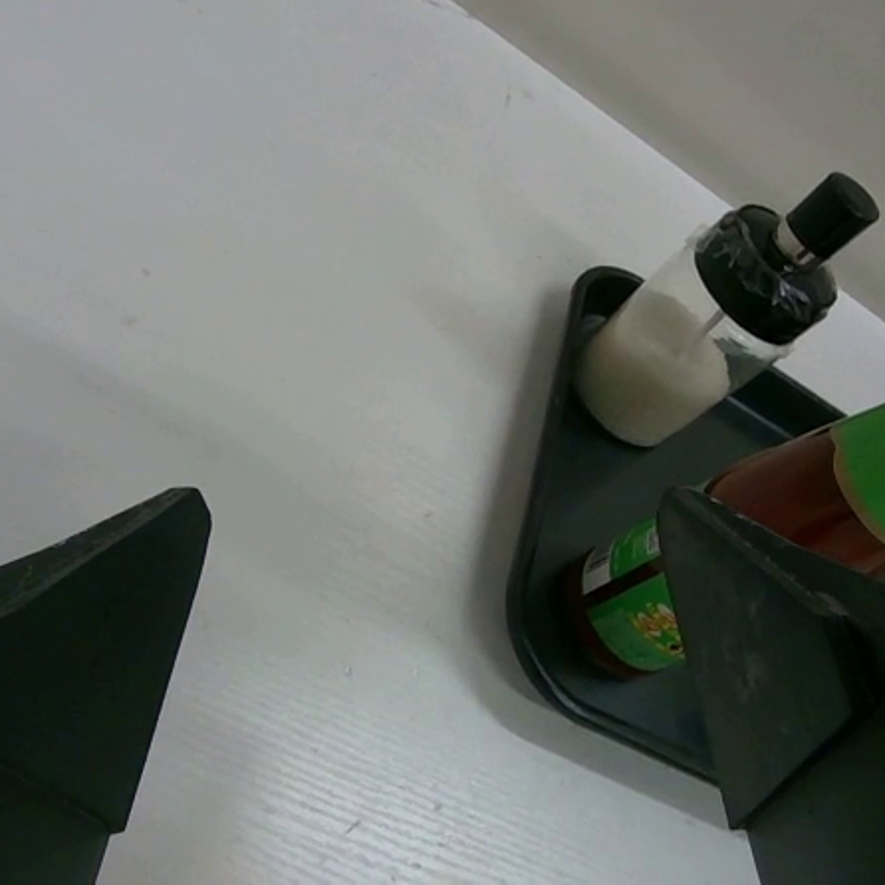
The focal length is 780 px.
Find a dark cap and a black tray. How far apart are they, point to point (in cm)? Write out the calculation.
Dark cap: at (840, 209), depth: about 28.1 cm
Black tray: at (598, 487), depth: about 35.1 cm
Difference across the image: about 13.2 cm
Depth difference = 35.1 - 28.1 = 7.0 cm
Total distance = sqrt(difference across the image^2 + depth difference^2) = sqrt(13.2^2 + 7.0^2) = 14.9 cm
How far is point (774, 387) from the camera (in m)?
0.43
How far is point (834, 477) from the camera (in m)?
0.21
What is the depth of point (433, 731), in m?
0.26
